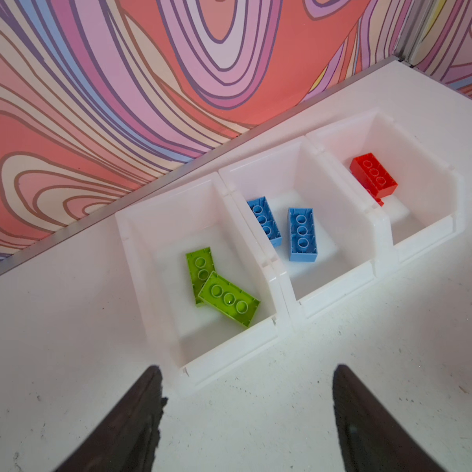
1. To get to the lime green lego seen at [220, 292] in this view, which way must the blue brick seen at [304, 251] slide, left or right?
Left.
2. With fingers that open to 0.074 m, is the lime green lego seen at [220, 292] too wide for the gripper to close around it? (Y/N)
N.
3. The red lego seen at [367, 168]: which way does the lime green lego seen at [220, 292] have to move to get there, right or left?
Right.
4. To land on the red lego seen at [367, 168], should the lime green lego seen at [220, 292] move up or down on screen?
Up.
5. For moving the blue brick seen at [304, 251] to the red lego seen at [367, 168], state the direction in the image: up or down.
Up.
